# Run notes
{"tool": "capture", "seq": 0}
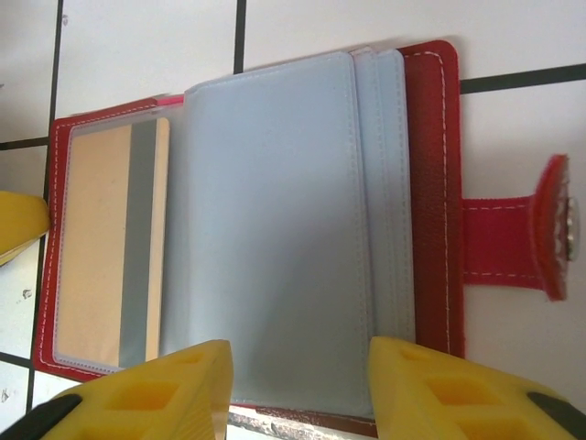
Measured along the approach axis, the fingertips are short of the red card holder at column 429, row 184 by 0.8 inches.
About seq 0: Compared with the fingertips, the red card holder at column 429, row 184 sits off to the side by 1.3 inches to the right.
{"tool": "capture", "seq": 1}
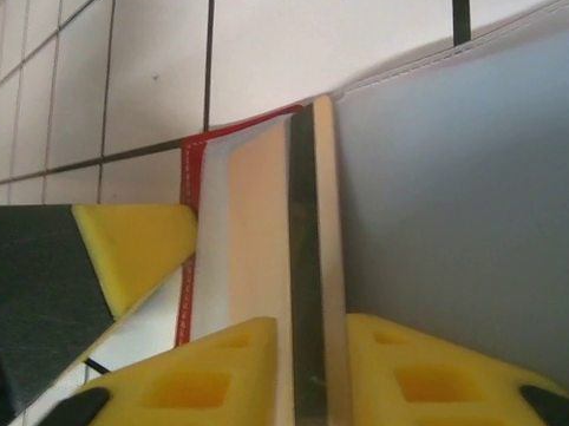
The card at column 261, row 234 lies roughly 1.6 inches from the fingertips.
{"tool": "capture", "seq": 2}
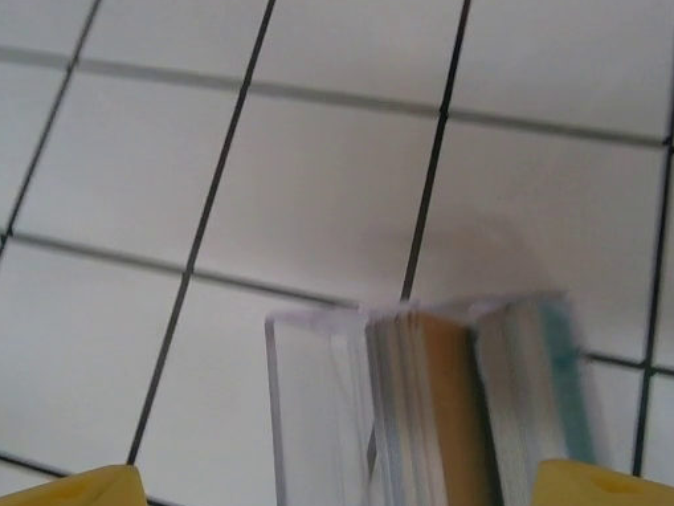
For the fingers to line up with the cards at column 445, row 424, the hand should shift 1.3 inches to the right.
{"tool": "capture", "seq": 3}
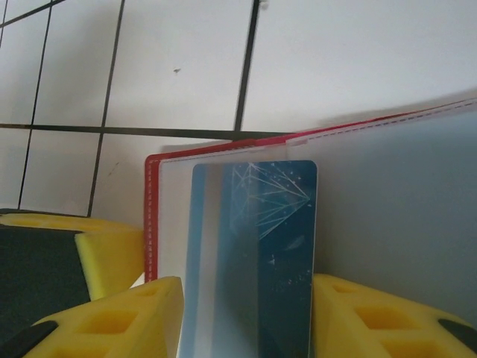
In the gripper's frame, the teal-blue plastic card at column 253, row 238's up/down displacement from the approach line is 0.5 inches up.
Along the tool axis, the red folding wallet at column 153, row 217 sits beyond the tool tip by 2.1 inches.
